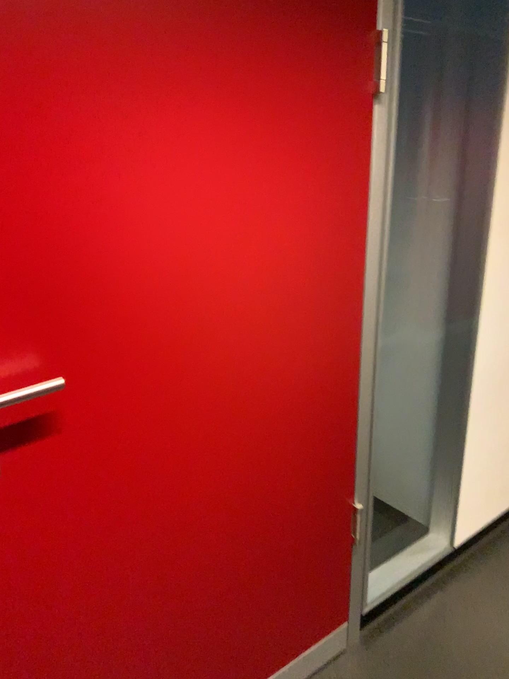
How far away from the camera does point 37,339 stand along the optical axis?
0.88 meters

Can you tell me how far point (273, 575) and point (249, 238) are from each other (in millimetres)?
830

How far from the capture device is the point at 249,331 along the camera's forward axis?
3.77ft

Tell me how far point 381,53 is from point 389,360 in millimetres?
1141

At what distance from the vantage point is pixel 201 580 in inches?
48.5

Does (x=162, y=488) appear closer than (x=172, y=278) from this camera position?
No

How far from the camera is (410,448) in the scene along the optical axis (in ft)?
6.78

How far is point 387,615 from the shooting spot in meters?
1.78

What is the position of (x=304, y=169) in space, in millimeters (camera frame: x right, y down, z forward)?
(103, -326, 1138)

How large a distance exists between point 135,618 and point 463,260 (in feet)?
4.24

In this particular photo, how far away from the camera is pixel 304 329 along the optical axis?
4.09 feet

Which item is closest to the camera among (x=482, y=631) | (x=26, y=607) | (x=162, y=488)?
(x=26, y=607)

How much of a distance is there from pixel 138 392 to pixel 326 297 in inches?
19.1

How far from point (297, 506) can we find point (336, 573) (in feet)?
1.07

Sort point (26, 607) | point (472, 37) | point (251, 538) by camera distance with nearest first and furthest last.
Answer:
point (26, 607) < point (251, 538) < point (472, 37)

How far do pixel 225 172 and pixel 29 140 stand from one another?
0.34 metres

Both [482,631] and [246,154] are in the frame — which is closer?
[246,154]

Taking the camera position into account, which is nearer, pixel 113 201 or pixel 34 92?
pixel 34 92

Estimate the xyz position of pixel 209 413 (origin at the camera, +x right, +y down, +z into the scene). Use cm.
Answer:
(-9, 16, 114)

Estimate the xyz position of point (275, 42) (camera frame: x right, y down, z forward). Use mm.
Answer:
(40, -521, 1020)

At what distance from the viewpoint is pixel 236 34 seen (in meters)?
0.96

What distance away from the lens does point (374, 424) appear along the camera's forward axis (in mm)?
2160

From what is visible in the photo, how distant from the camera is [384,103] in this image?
48.6 inches
